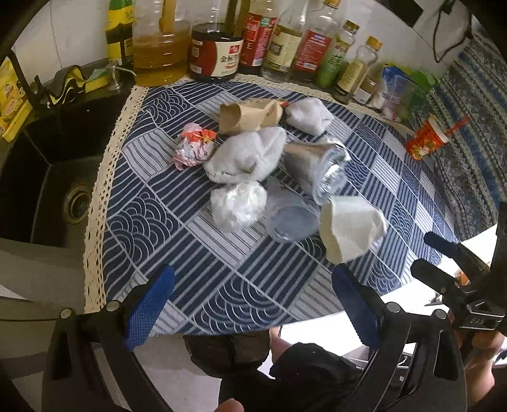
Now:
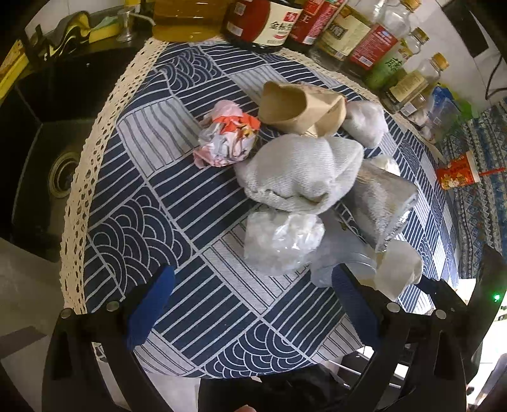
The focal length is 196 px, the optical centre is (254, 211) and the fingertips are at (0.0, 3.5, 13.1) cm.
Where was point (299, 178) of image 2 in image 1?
[237, 158]
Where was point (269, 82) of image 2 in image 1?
[221, 104]
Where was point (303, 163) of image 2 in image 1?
[239, 148]
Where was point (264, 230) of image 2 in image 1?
[221, 197]
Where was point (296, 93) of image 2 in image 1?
[234, 108]
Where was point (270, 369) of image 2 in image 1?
[252, 321]
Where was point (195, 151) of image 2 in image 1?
[174, 158]
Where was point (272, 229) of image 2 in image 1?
[225, 194]
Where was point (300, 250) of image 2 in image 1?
[247, 205]
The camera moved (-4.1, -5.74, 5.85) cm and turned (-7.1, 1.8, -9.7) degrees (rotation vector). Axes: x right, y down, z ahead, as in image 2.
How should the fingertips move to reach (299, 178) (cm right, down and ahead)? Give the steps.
In image 1: (237, 158)
Lens distortion: small
Corrected for the turn = (237, 158) rotated by (7.1, -1.8, 9.7) degrees = (242, 128)
Disparity in x = 242 - 299 = -57 px
Pixels from centre = 242 - 254 = -12 px
Depth = (focal length * move right - pixels from centre * move ahead) / disparity = (196 * (-4.1) - (-12) * 5.85) / (-57) = (-803.6 - (-70.2)) / (-57) = -733.4 / (-57) = 12.9 cm
Right of the camera = (x - centre x) * depth / focal length = (299 - 254) * 12.9 / 196 = 3.0 cm
Down from the camera = (y - centre y) * depth / focal length = (178 - 211) * 12.9 / 196 = -2.2 cm
Offset = (right, down, depth) - fingertips = (3.0, -2.2, 12.9) - (0.0, 3.5, 13.1) = (3.0, -5.7, -0.2) cm
Is that point where the fingertips would close? no
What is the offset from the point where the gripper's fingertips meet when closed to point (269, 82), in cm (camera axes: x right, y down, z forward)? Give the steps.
In image 1: (221, 104)
Lens distortion: too large to triangulate
Estimated depth: about 17.0 cm
Right of the camera: about 1.5 cm
Down from the camera: about -13.4 cm
Offset = (right, down, depth) - fingertips = (1.5, -13.4, 17.0) - (0.0, 3.5, 13.1) = (1.5, -16.9, 3.9) cm
Is that point where the fingertips would close? no
